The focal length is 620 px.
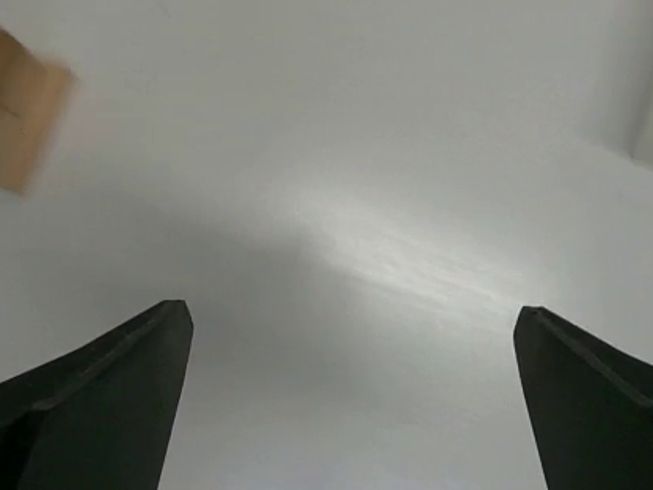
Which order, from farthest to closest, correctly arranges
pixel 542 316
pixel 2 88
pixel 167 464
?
pixel 167 464, pixel 2 88, pixel 542 316

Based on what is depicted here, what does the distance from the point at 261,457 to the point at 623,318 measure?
23.3 cm

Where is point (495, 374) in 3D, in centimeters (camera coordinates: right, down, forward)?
(10.1, 7.7, 36.6)

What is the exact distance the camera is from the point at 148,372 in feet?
0.412

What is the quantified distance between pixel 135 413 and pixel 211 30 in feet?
0.960

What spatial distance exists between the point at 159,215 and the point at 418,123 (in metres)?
0.161

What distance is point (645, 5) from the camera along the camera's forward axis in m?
0.375

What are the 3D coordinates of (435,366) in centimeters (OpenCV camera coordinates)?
(6.5, 7.2, 36.4)

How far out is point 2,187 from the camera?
342 mm

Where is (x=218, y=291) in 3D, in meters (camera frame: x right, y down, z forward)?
(-0.062, 0.027, 0.360)

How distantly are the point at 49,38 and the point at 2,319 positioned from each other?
0.534 ft

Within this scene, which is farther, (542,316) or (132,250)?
(132,250)

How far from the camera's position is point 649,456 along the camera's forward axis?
0.081 metres

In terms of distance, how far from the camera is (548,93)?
1.215 feet

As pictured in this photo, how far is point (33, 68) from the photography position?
12.39 inches

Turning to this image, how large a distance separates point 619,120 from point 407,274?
0.164 m

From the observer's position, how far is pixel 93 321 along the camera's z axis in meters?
0.358

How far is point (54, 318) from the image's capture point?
1.171ft

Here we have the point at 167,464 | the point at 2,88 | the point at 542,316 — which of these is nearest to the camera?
the point at 542,316

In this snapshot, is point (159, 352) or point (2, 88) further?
point (2, 88)

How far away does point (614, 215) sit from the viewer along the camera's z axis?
0.371 meters

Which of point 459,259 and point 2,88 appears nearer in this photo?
point 2,88

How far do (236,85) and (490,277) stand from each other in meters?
0.189
